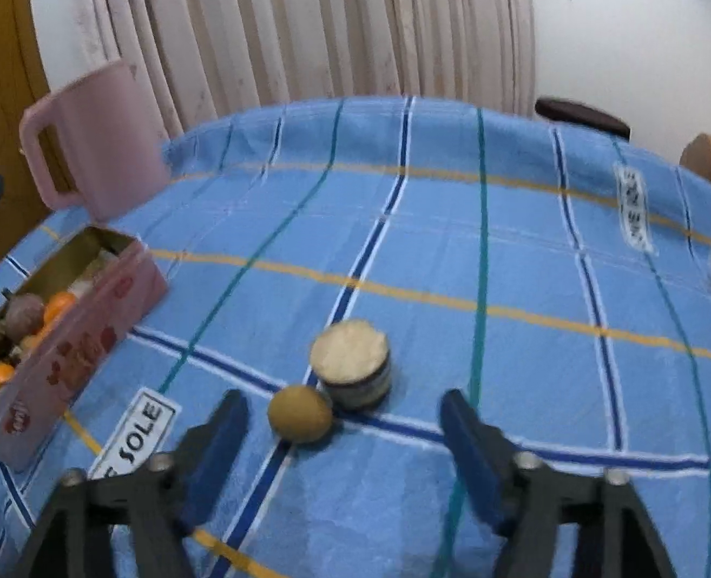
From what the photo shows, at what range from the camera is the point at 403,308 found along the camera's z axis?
18.3 cm

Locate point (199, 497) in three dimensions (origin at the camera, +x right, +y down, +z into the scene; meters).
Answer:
(-0.038, 0.050, 0.062)

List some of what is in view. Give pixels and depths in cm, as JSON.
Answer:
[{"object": "pink tin box", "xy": [81, 340], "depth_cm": 16.1}, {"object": "small lidded jar", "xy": [352, 362], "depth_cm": 12.9}, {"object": "brown-yellow round fruit", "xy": [299, 415], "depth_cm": 12.0}]

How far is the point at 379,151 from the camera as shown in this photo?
0.32m

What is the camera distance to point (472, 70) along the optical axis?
1509 mm

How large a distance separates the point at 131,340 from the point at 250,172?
0.24m

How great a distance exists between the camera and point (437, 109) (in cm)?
30.0

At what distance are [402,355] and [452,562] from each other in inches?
3.94

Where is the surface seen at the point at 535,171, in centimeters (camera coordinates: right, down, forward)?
(16.7, -11.1, 26.1)

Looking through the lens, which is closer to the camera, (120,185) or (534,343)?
(534,343)

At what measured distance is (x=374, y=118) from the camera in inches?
12.62

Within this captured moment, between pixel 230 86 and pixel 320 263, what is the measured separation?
39.84 inches

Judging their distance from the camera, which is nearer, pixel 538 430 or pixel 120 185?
pixel 538 430

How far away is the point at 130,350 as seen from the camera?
0.18 m

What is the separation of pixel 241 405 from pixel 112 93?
435 mm

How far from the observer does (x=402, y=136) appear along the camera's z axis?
30.9 cm

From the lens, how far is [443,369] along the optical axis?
0.15 meters

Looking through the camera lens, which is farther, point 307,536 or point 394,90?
point 394,90
